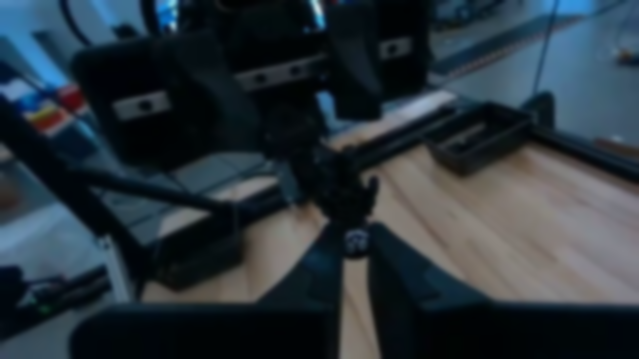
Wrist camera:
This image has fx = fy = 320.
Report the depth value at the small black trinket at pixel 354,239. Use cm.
Around 10.0 cm
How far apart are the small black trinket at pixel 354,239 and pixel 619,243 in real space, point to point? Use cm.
Around 41.2 cm
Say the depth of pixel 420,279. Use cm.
Around 6.8 cm
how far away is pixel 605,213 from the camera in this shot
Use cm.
Around 39.1 cm
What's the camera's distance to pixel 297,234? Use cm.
Around 55.8 cm
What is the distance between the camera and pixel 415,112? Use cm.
Around 75.6 cm
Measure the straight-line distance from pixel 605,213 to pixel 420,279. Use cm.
Around 45.8 cm
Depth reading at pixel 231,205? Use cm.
Around 59.3 cm
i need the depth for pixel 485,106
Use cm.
Around 59.9 cm
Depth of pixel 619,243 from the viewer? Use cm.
Around 35.6 cm
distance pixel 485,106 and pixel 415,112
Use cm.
Around 18.0 cm
